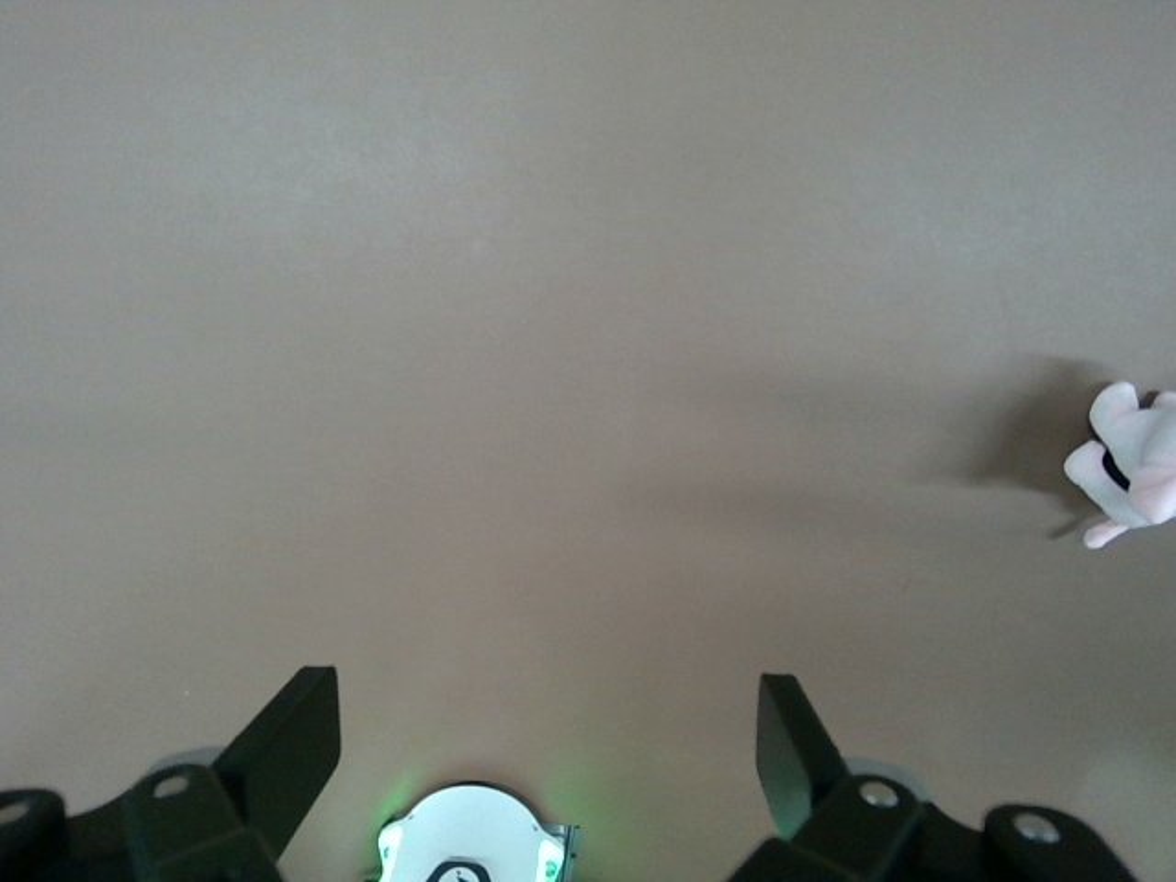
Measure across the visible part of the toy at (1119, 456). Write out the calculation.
True span: about 12.5 cm
Endpoints: (1119, 383), (1119, 533)
Apparent span = 533 - 383 = 150 px
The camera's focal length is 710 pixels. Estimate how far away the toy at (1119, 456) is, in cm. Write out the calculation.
Distance from the camera = focal length * true span / apparent span = 710 * 12.5 / 150 = 59.2 cm
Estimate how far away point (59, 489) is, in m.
0.614
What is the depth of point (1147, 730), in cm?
67.7
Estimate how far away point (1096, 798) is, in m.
0.697
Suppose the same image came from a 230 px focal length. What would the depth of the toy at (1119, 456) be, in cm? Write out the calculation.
Distance from the camera = focal length * true span / apparent span = 230 * 12.5 / 150 = 19.2 cm
